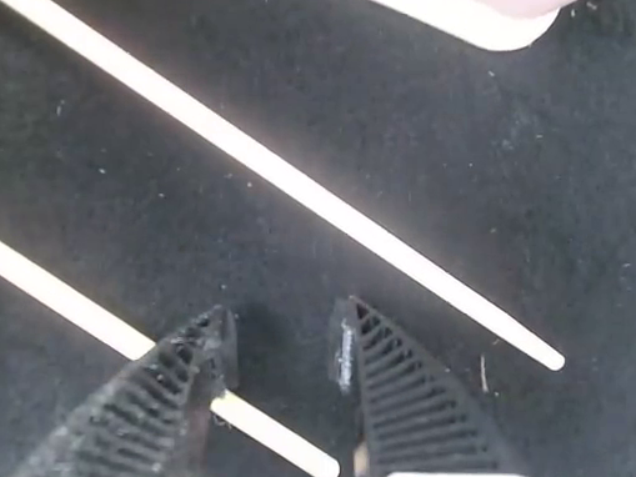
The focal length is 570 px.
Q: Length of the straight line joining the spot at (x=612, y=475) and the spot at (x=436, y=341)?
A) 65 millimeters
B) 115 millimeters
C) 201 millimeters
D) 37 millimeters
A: A
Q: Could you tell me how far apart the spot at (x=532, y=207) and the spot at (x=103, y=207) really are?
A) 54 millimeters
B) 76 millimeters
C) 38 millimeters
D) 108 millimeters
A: D
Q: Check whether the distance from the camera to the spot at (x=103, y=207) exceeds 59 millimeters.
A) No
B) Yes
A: B
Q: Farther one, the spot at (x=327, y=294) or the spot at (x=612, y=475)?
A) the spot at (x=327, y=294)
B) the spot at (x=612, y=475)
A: B
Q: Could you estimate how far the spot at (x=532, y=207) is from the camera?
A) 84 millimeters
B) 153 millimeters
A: B
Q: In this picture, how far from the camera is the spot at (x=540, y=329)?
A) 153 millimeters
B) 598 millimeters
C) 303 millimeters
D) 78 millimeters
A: A
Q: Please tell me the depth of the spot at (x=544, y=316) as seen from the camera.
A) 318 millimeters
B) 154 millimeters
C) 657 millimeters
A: B
